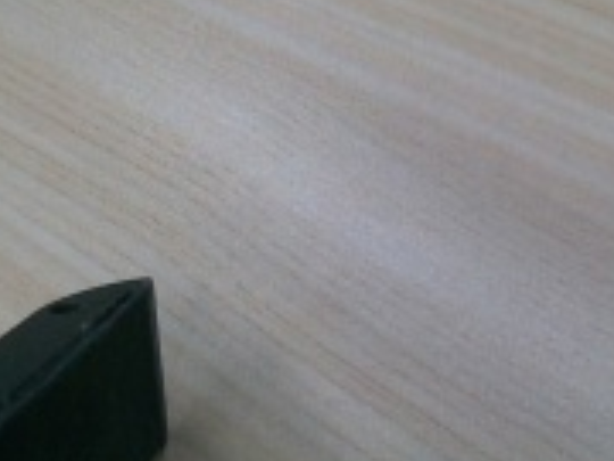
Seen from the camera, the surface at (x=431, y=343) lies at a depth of 10.2 centimetres.
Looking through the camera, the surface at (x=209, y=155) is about 12.3 centimetres away.
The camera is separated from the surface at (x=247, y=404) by 10.2 centimetres.
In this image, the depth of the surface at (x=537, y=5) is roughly 12.9 centimetres.
